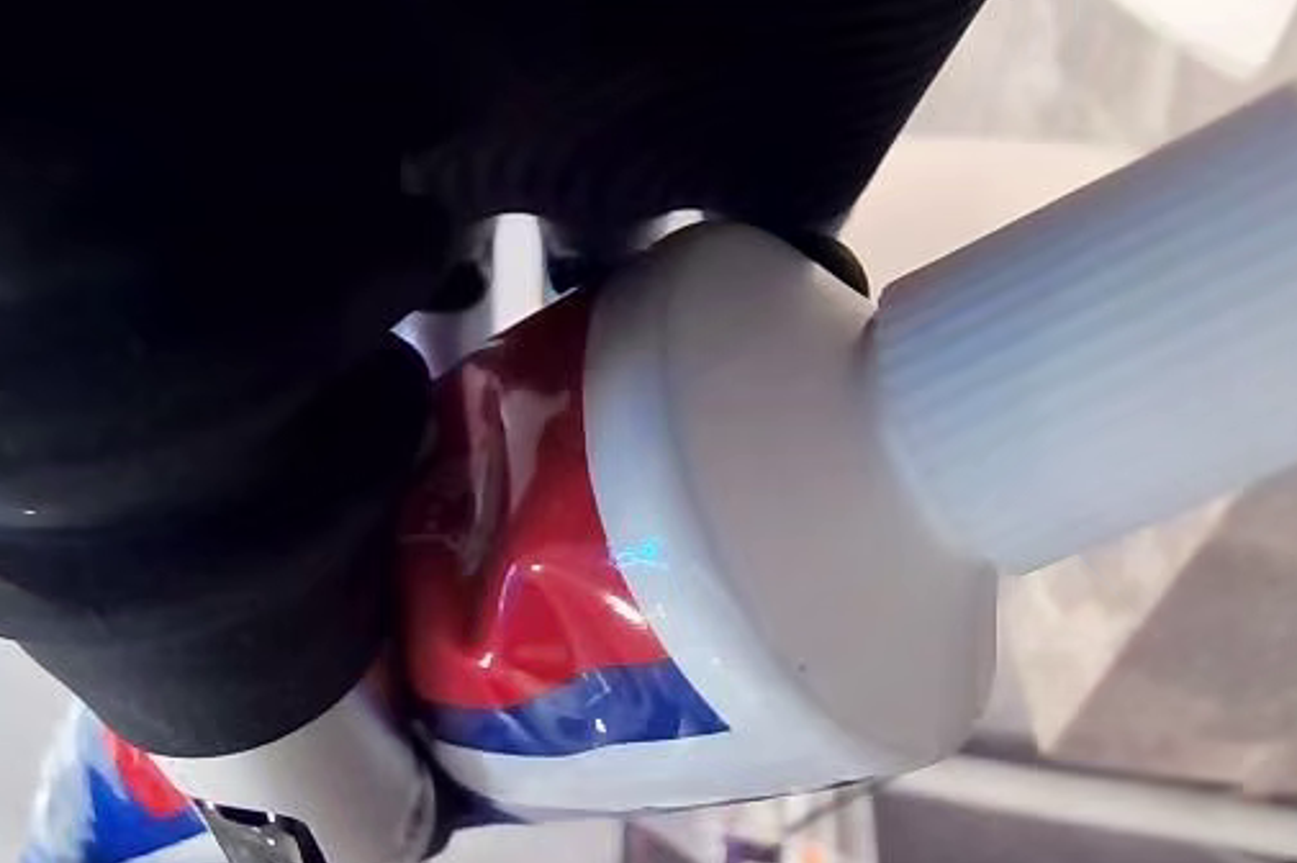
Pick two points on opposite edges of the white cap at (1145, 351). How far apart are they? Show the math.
True size ≈ 2.7 cm
Edge pixels: (1068, 197), (1216, 493)
Size in pixels = sqrt((1216 - 1068)^2 + (493 - 197)^2) = 331 px
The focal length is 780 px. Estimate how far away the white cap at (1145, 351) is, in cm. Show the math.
Distance = focal length * true size / size in pixels = 780 * 2.7 / 331 = 6.4 cm
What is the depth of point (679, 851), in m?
0.909
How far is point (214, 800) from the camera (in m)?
0.085
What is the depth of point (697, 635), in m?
0.061
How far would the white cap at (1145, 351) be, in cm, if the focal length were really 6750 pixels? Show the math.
Distance = focal length * true size / size in pixels = 6750 * 2.7 / 331 = 55.1 cm
